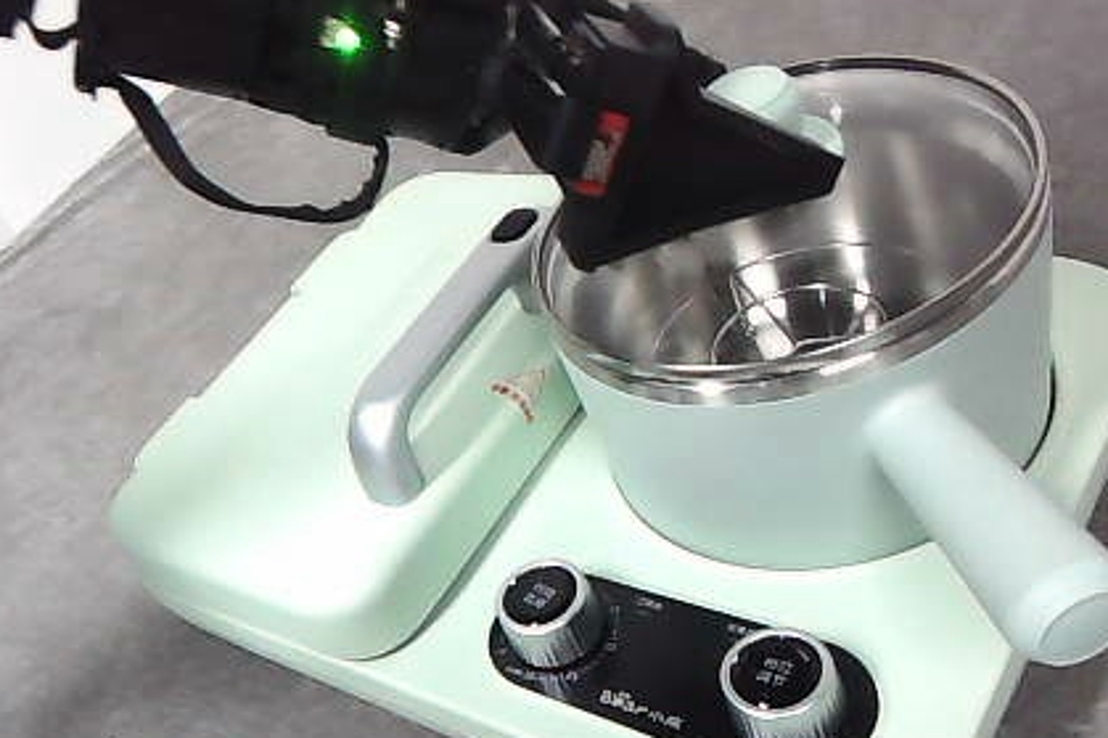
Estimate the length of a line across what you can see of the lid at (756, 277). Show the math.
True span ~ 15.0 cm
Opposite edges: (604, 380), (1019, 101)
Span in pixels = sqrt((1019 - 604)**2 + (380 - 101)**2) = 500 px
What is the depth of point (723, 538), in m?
0.402
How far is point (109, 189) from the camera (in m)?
0.988
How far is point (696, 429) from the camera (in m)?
0.362
